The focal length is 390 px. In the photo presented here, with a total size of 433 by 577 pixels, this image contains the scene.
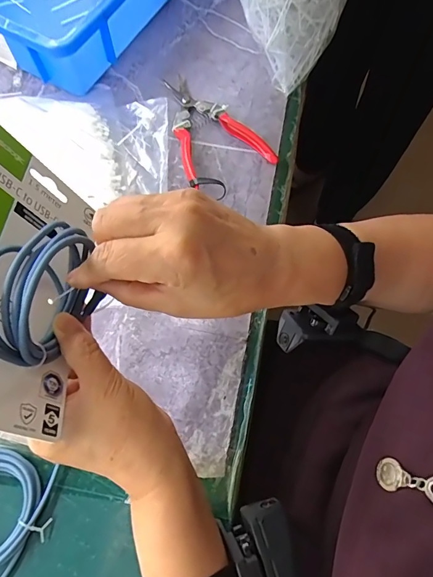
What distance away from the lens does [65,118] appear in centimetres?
41.4

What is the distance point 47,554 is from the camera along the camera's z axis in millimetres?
307

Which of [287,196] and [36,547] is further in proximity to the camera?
[287,196]

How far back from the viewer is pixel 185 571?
23.1 centimetres

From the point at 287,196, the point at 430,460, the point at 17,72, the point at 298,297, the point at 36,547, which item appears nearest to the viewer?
the point at 430,460

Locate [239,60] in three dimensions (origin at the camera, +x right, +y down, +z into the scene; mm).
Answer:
(28, -280, 480)

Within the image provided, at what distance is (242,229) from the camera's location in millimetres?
234

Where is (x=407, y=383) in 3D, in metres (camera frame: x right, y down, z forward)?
(0.122, 0.061, 0.250)

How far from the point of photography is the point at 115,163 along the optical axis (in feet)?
1.35

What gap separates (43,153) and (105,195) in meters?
0.08

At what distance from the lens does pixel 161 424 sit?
24.3cm

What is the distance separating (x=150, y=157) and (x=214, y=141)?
0.248 feet

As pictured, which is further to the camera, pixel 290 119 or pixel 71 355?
pixel 290 119

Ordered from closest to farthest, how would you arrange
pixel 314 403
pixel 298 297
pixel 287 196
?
1. pixel 298 297
2. pixel 314 403
3. pixel 287 196

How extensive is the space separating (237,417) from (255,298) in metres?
0.15

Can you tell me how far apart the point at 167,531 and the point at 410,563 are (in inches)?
5.10

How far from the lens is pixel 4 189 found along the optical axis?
0.794ft

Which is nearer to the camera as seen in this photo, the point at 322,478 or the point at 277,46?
the point at 322,478

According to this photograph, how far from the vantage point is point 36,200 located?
0.863 ft

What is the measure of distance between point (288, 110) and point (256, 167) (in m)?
0.09

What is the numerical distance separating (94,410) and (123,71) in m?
0.41

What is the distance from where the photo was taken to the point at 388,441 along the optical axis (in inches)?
9.72

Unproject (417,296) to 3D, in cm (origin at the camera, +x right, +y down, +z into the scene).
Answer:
(16.8, 0.6, 32.7)
